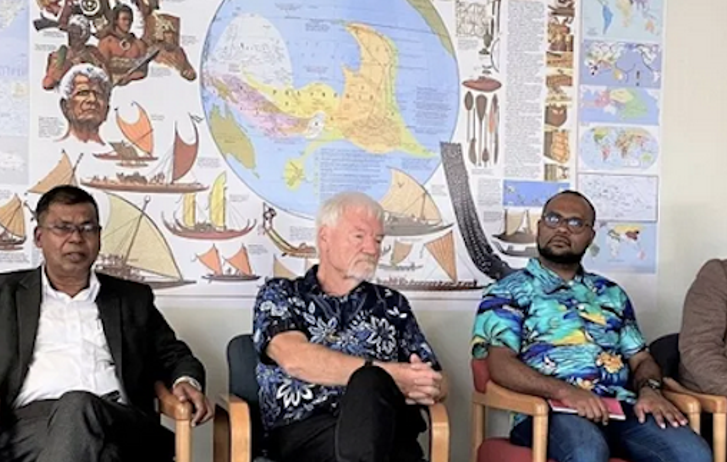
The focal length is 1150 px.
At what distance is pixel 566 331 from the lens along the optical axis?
3.52 metres

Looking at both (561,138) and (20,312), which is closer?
(20,312)

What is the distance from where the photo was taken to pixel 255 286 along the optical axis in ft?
12.4

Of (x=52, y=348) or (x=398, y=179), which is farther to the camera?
(x=398, y=179)

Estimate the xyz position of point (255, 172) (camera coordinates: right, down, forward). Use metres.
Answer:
(-0.35, -0.19, 3.77)

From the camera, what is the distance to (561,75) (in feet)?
13.2

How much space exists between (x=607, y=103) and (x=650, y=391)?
1.13 meters

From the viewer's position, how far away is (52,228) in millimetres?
3243

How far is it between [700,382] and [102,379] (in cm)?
178

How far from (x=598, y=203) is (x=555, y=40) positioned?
59 cm

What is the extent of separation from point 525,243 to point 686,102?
0.80 m

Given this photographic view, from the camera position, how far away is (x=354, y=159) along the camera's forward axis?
12.6ft

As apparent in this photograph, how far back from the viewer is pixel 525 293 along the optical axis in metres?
3.57

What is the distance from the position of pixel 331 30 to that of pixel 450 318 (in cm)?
105

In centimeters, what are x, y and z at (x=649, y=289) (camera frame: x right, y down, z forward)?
(102, 21, 409)

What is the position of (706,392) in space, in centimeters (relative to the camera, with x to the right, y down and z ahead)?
(105, 49, 348)

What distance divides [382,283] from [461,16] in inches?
37.4

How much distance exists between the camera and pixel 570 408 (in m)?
3.27

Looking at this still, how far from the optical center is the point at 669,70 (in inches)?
162

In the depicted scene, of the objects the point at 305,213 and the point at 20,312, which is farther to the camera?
the point at 305,213

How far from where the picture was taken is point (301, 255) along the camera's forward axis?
12.5ft
